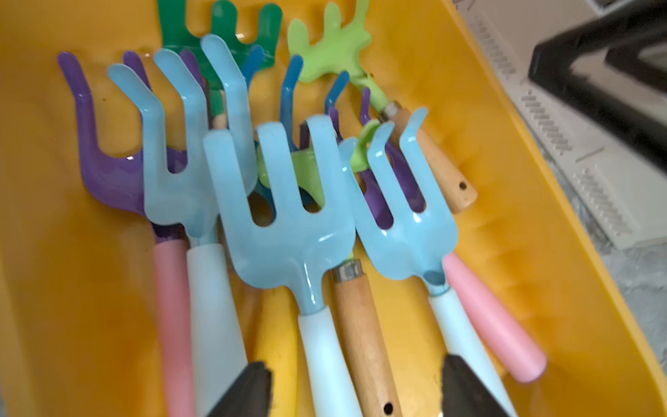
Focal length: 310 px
Q: Verify: the storage box at x=35, y=274 has smaller depth from the camera than the wooden handle at x=366, y=342.
1. No
2. Yes
A: 2.
Q: Depth of the topmost pale-blue hand rake at x=288, y=222 from the viewer?
1. 156 mm
2. 270 mm
A: 1.
Q: What distance separates the spot at pixel x=605, y=200 from the topmost pale-blue hand rake at x=288, y=222?
1. 267 mm
2. 408 mm
A: 1.
Q: What's the z-distance of the spot at pixel x=554, y=18 from the camera?
1. 211 mm
2. 126 mm
A: 1.
Q: What is the depth value of the spot at pixel x=605, y=200?
1. 834 mm
2. 455 mm
3. 248 mm
4. 1529 mm
A: 3.
Q: Work out how far the spot at pixel x=395, y=414 is from the camera's viewpoint.
1. 164 mm
2. 307 mm
A: 1.
Q: Along the viewing direction, how far away is the spot at pixel x=650, y=332?
1. 252 mm
2. 444 mm
A: 1.
Q: Tell me how far into the scene the spot at pixel x=215, y=258 sits, measured from the camera.
1. 158 mm
2. 101 mm
A: 1.
